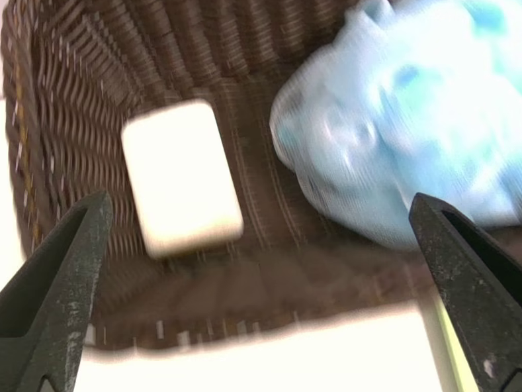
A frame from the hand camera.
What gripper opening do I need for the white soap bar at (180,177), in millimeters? approx. 64 millimeters
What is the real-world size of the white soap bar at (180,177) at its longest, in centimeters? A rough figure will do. approx. 10 centimeters
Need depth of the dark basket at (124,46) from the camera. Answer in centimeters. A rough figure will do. approx. 27 centimeters
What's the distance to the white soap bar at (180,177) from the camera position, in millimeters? approx. 280 millimeters
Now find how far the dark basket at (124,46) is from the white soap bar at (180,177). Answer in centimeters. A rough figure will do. approx. 9 centimeters
